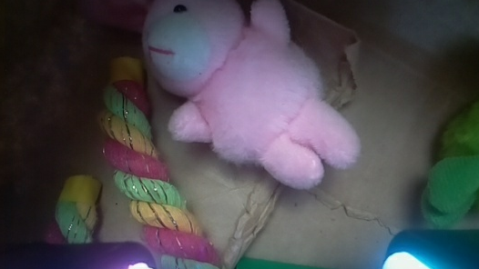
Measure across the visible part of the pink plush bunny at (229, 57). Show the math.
Physical size ≈ 4.4 cm
Endpoints: (176, 94), (286, 18)
Size in the image = √((286 − 176)² + (94 − 18)²) = 134 px
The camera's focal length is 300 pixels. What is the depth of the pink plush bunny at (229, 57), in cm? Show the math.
Depth = focal length × physical size ÷ size in the image = 300 × 4.4 ÷ 134 = 9.9 cm
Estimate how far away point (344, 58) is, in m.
0.108
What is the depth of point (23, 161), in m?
0.117
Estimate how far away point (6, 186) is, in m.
0.116
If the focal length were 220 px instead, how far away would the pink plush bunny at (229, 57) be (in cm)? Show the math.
Depth = focal length × physical size ÷ size in the image = 220 × 4.4 ÷ 134 = 7.2 cm
